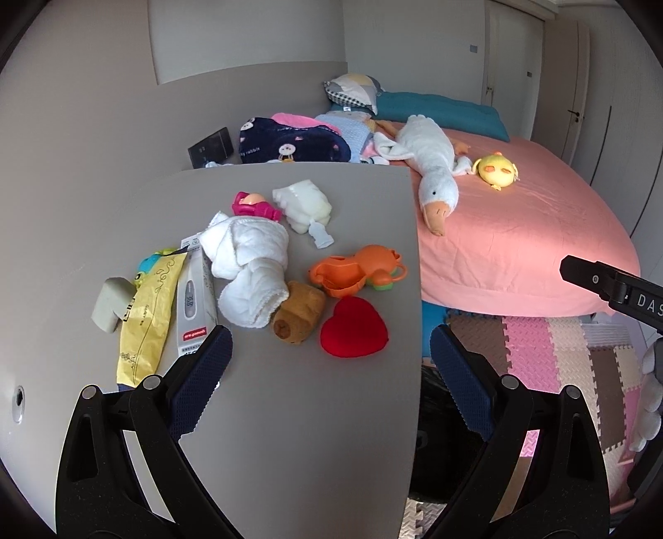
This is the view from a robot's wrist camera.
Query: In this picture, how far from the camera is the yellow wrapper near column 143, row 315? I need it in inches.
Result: 6.7 inches
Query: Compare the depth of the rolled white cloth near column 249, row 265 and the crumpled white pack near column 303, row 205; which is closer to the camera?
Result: the rolled white cloth
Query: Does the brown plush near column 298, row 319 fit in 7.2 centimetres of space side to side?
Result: yes
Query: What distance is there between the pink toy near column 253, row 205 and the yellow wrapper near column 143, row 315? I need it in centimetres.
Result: 16.5 centimetres
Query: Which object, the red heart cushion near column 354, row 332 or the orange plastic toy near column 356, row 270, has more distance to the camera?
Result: the orange plastic toy
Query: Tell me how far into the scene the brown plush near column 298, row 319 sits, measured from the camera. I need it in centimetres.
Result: 17.0 centimetres
